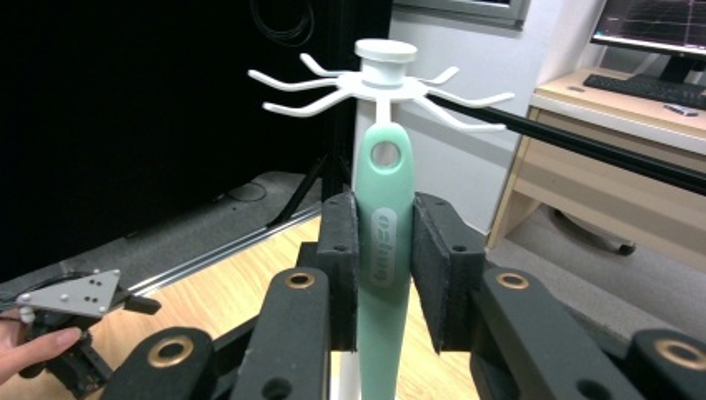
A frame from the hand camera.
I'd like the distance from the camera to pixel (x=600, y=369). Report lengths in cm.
5

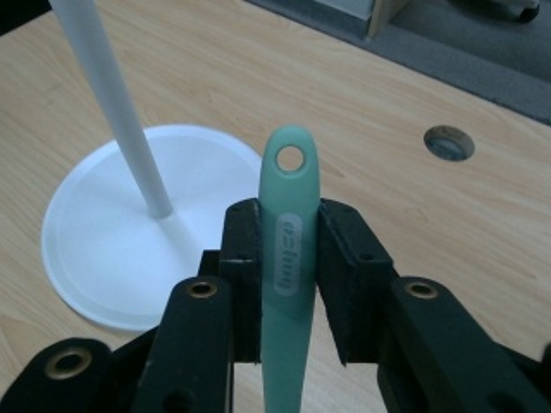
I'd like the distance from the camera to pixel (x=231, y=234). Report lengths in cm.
9

